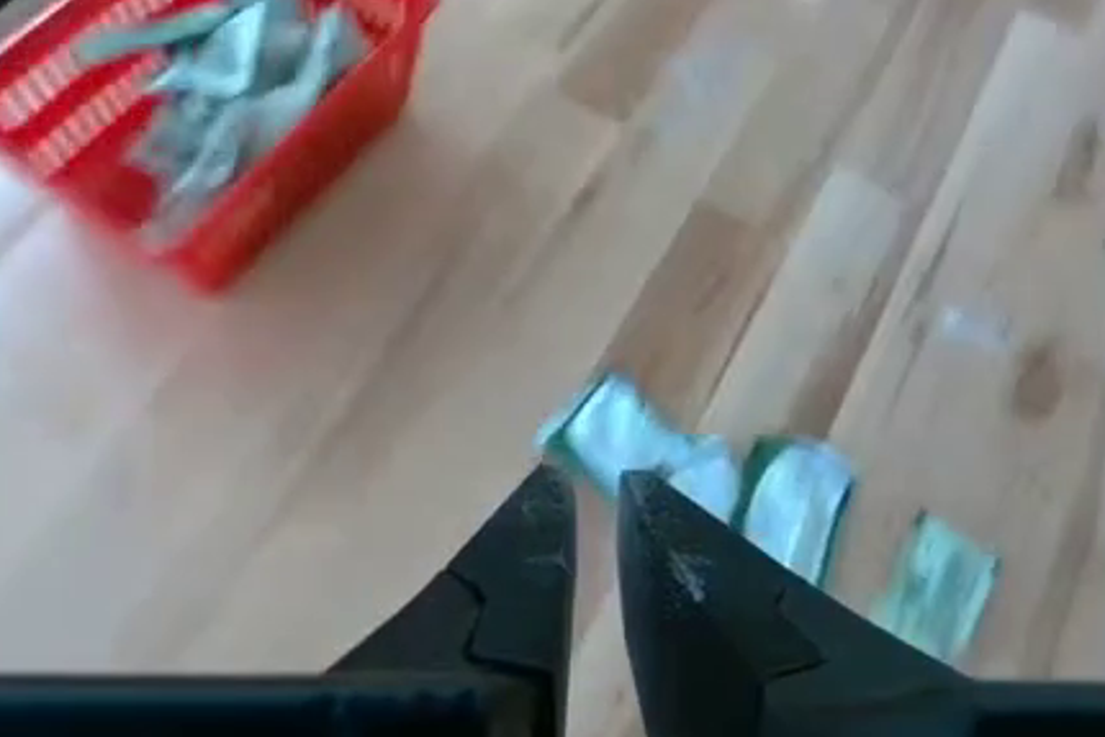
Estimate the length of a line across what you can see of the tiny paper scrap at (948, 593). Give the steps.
Actual span ≈ 3.2 cm
Endpoints: (895, 567), (983, 610)
Apparent span = sqrt((983 - 895)^2 + (610 - 567)^2) = 98 px
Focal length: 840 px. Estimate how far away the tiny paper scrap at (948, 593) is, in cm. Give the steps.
Distance = focal length * actual span / apparent span = 840 * 3.2 / 98 = 27.4 cm
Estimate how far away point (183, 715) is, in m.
0.04
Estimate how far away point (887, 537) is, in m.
0.29
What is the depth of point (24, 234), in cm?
32.7
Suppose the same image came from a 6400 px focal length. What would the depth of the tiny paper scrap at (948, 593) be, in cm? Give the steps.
Distance = focal length * actual span / apparent span = 6400 * 3.2 / 98 = 209.0 cm
